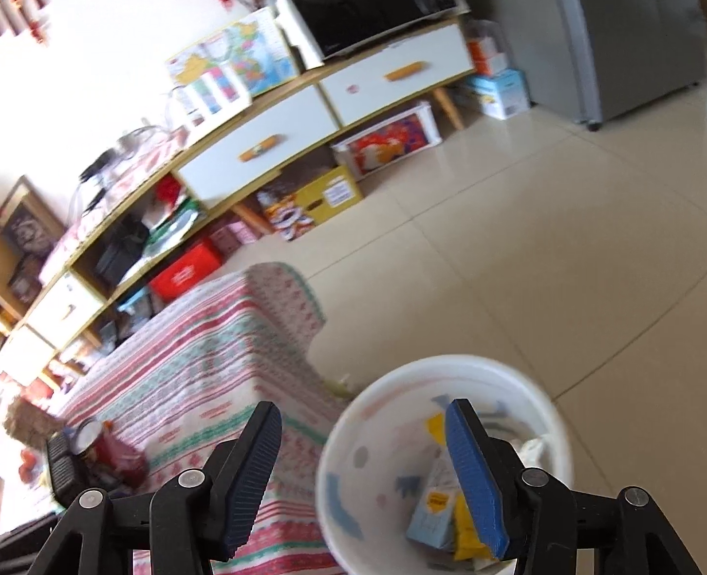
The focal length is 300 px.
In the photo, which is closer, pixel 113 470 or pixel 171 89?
pixel 113 470

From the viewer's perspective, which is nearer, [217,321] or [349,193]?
[217,321]

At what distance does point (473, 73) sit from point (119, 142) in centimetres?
130.6

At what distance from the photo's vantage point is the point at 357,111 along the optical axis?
3.317ft

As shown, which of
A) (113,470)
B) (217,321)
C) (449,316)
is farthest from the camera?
(449,316)

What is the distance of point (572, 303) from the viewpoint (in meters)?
0.57

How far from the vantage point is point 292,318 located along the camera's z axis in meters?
0.54

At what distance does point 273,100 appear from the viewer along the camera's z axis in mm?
921

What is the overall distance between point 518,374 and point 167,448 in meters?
0.38

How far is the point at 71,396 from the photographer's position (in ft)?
1.79

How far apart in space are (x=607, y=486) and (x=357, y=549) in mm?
410

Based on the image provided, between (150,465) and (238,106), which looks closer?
(150,465)

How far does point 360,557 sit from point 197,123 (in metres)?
1.23

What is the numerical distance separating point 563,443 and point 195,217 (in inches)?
41.80

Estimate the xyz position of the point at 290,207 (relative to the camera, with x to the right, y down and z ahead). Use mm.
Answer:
(-202, -256, 1078)

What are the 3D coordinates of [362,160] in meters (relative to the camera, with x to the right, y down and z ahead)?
(0.030, -0.447, 1.155)

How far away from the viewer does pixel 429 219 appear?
3.001 feet

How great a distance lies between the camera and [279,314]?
1.647 feet

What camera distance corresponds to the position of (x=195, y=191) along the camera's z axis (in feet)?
3.31

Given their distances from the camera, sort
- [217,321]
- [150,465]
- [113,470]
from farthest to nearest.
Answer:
[217,321], [150,465], [113,470]

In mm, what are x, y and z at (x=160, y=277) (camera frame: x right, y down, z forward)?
(-703, -46, 1120)

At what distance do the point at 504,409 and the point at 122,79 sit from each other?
53.05 inches

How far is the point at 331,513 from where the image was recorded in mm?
230
